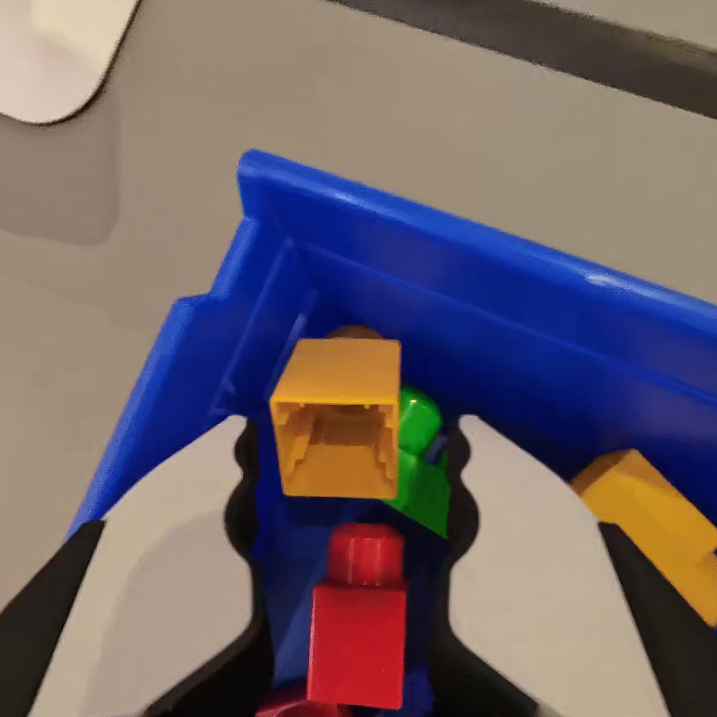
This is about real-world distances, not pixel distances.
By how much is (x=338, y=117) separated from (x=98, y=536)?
204 millimetres

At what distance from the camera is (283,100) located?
0.24 meters

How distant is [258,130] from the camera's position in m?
0.24

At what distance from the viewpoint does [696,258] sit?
205mm

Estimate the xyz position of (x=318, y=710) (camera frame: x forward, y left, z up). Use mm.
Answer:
(157, 14, -121)

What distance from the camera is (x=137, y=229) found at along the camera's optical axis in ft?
0.78

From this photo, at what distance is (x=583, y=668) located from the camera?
0.06 metres

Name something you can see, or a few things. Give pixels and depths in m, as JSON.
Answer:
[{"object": "blue bin", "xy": [607, 350], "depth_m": 0.121}]

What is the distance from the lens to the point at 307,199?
118 millimetres

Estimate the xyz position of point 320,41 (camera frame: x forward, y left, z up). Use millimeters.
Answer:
(248, 16, 128)

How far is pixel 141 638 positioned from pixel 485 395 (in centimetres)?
13.8

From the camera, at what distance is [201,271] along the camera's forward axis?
0.755 feet

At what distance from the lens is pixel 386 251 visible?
0.405ft
